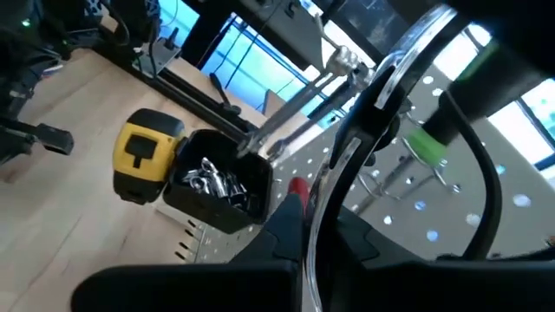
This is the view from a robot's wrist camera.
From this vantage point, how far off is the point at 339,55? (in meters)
0.221 meters
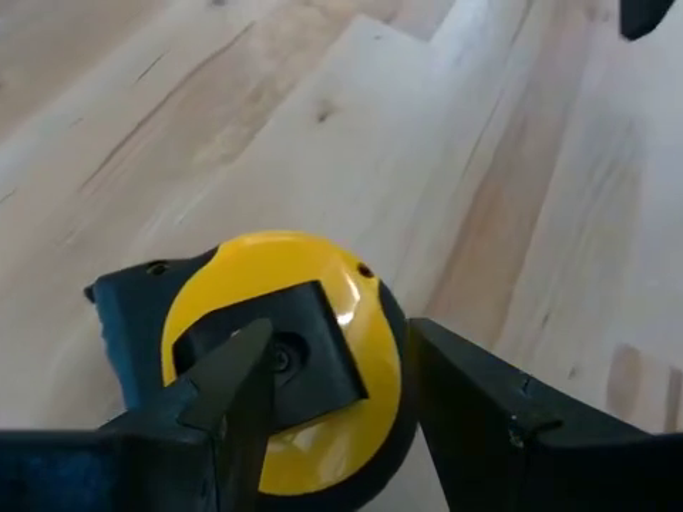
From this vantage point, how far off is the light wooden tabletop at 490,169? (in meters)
0.227 meters
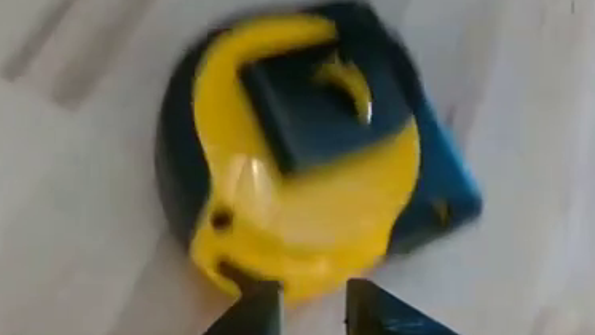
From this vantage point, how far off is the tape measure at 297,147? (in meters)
0.122 meters
